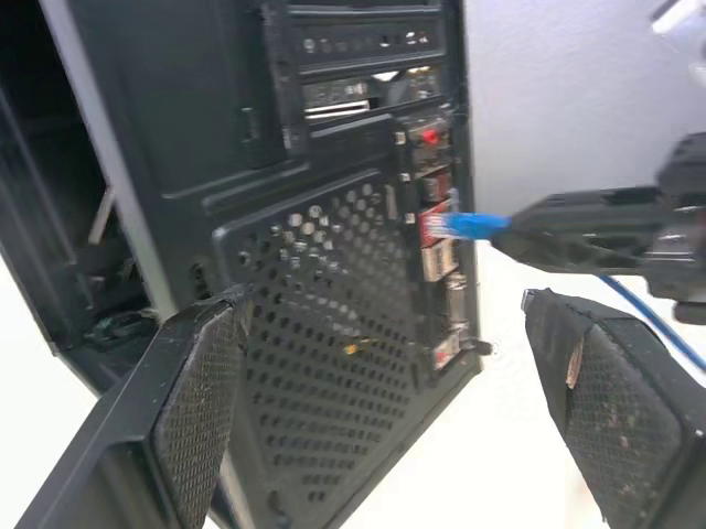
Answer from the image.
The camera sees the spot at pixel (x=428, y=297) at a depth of 24.8 cm.
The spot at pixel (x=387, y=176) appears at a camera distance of 20.6 cm.
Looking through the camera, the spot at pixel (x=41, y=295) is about 38.5 cm away.
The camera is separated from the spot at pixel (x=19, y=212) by 35.0 cm.
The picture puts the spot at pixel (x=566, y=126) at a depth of 57.7 cm.
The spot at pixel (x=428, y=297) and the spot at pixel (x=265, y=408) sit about 11.5 cm from each other.
